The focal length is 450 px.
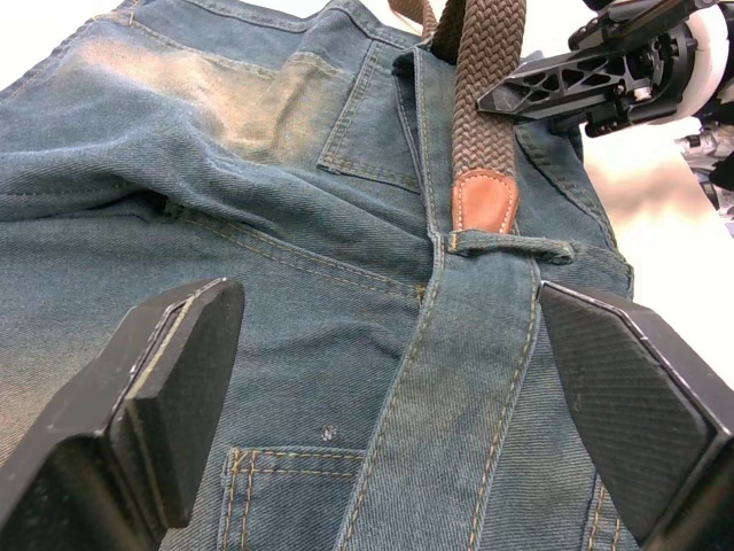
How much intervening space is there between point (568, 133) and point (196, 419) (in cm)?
25.5

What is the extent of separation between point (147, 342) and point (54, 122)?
0.586ft

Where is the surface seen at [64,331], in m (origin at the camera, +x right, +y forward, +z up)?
(-0.108, 0.160, -0.020)

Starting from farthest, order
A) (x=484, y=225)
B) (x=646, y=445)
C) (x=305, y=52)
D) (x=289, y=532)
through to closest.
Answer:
(x=305, y=52) → (x=484, y=225) → (x=289, y=532) → (x=646, y=445)

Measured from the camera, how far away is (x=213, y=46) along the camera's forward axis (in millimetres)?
273

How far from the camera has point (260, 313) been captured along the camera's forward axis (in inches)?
6.92

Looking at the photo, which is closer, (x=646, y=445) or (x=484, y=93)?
(x=646, y=445)

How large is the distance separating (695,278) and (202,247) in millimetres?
244

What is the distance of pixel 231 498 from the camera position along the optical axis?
0.14 m

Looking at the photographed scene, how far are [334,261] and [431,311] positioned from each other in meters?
0.05

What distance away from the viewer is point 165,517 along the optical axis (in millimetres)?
69

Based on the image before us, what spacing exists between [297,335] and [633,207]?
21.1 centimetres

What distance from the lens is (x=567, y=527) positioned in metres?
0.14

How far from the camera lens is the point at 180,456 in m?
0.07

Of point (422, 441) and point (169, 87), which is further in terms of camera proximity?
point (169, 87)

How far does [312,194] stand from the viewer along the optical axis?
18.5 centimetres

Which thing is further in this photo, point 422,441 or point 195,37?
point 195,37

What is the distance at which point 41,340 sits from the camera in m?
0.16

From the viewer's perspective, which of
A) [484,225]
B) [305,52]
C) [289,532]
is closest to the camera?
[289,532]

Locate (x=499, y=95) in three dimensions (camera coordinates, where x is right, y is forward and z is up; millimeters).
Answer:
(63, 213, 84)

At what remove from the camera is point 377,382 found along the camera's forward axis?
6.58 inches

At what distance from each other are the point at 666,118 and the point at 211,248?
221 mm

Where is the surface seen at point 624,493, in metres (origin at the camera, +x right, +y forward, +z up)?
(0.042, 0.073, -0.036)
